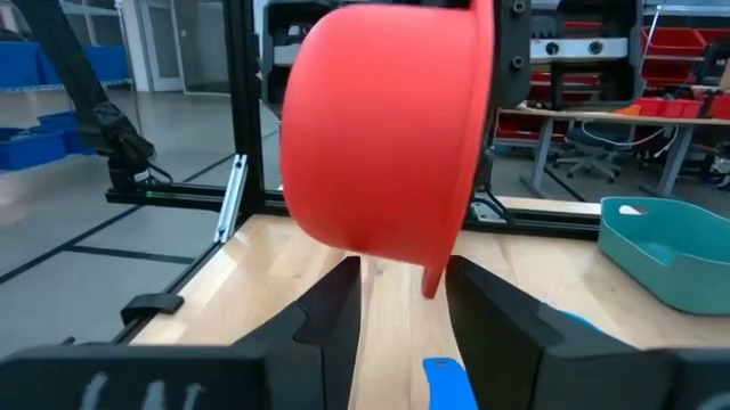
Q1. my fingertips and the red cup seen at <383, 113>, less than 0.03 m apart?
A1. no

